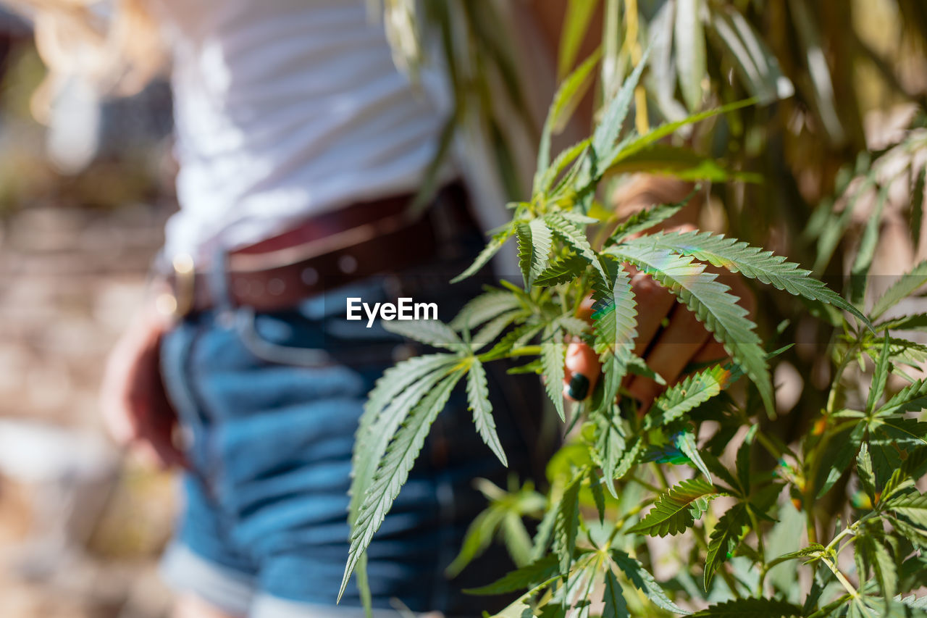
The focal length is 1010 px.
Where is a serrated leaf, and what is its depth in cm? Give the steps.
Location: (750, 264)
Opposite edges: (633, 240), (869, 322)
Size in the image = sqrt((869 - 633)**2 + (322 - 240)**2) = 250 px
Actual size ~ 11.1 cm
Depth = focal length * actual size / size in the image = 1010 * 11.1 / 250 = 44.8 cm
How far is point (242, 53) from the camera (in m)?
0.85
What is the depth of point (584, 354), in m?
0.51
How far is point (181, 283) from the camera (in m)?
0.89
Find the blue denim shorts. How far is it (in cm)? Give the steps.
Location: (303, 459)
Opposite edges: (181, 423), (531, 476)
Size in the image = sqrt((531 - 181)**2 + (476 - 423)**2) = 354 px
Actual size ~ 28.5 cm
Depth = focal length * actual size / size in the image = 1010 * 28.5 / 354 = 81.3 cm
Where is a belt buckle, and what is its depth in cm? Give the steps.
Location: (179, 288)
Opposite edges: (172, 317), (186, 253)
Size in the image = sqrt((186 - 172)**2 + (317 - 253)**2) = 66 px
Actual size ~ 5.8 cm
Depth = focal length * actual size / size in the image = 1010 * 5.8 / 66 = 88.8 cm
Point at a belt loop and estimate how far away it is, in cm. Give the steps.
Location: (220, 281)
Opposite edges: (217, 248), (222, 313)
Size in the image = sqrt((222 - 217)**2 + (313 - 248)**2) = 65 px
Actual size ~ 5.4 cm
Depth = focal length * actual size / size in the image = 1010 * 5.4 / 65 = 83.9 cm
